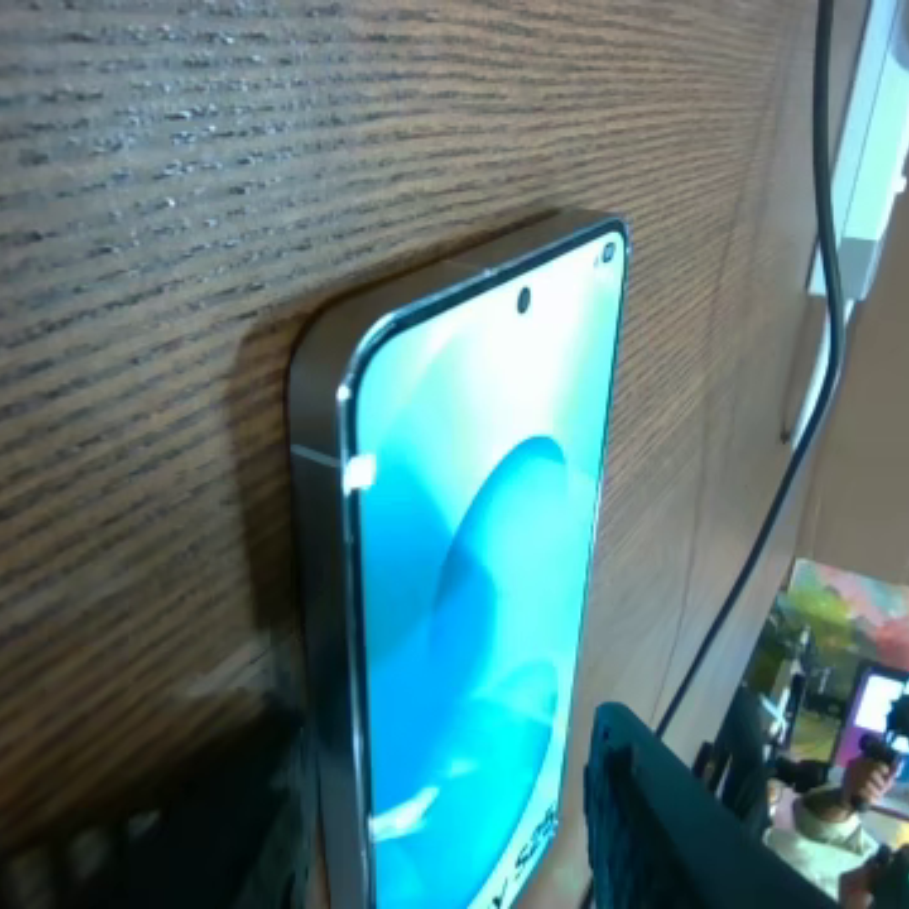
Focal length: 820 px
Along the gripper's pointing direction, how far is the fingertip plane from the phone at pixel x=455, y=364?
Approximately 0.014 metres.

